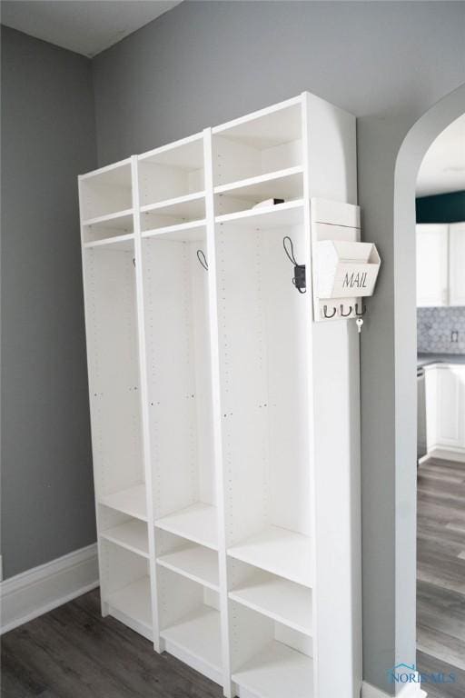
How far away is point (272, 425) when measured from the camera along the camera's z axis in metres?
2.32

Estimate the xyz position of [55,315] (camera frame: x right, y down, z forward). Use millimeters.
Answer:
(-968, -182, 2938)

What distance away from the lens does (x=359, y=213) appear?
6.41 feet

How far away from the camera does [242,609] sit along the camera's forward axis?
7.30ft

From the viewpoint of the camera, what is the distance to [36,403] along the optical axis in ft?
9.38

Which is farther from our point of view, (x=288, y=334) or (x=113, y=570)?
(x=113, y=570)

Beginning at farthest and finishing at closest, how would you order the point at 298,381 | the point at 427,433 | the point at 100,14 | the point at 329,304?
1. the point at 427,433
2. the point at 100,14
3. the point at 298,381
4. the point at 329,304

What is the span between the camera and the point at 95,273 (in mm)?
2695

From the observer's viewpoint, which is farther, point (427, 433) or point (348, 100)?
point (427, 433)

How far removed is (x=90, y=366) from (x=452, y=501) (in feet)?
9.97

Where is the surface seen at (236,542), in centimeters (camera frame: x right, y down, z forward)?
(2, 79, 218)

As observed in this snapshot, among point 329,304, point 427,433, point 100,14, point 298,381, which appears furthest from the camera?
point 427,433

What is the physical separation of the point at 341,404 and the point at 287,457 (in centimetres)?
47

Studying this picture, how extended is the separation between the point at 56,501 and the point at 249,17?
256 cm

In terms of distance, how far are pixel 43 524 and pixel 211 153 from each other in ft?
6.98

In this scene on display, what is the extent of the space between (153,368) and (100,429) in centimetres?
53

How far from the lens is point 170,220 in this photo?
2545 mm

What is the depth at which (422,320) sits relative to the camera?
6105 mm

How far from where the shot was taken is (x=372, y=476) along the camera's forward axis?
6.58ft

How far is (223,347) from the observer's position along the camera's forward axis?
2.12 m

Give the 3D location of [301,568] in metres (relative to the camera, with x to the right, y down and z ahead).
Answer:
(0.25, 0.79, 1.94)

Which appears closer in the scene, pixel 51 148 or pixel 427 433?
pixel 51 148

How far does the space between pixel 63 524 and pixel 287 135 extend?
2.34m
